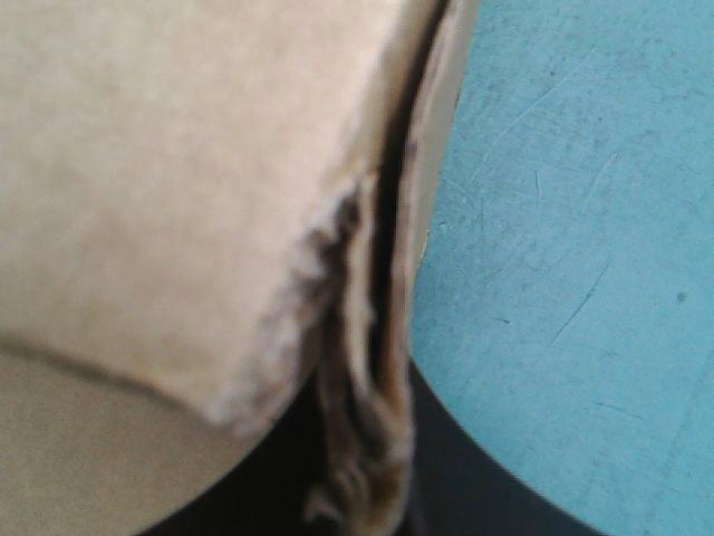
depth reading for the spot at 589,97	26 centimetres.
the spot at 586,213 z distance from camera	25 centimetres.
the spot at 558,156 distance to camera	25 centimetres.
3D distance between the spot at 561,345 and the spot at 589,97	12 centimetres.
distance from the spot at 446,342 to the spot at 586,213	8 centimetres.
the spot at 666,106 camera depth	26 centimetres.
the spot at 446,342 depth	23 centimetres.
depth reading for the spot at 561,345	23 centimetres.
